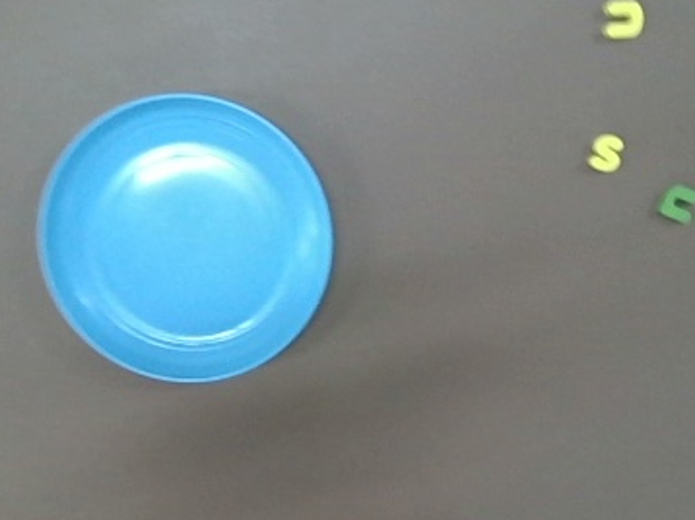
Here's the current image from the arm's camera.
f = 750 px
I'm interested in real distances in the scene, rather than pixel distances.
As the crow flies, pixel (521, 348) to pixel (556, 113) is 17.0 centimeters.
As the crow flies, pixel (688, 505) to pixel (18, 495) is 52.5 centimeters.
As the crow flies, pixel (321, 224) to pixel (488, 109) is 14.1 centimeters.
